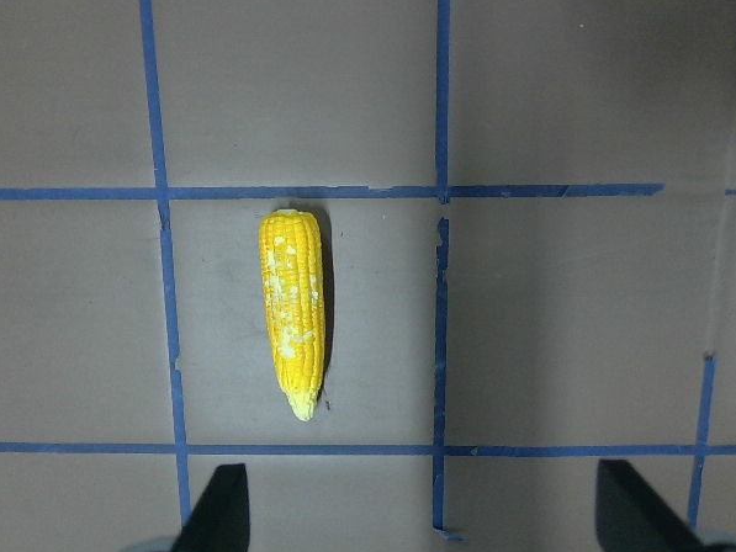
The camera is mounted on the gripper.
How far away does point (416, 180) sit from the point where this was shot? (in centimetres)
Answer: 48.2 cm.
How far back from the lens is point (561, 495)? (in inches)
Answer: 21.3 in.
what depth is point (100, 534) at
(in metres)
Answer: 0.566 m.
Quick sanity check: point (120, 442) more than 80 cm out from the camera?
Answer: Nope.
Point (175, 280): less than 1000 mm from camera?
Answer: Yep.
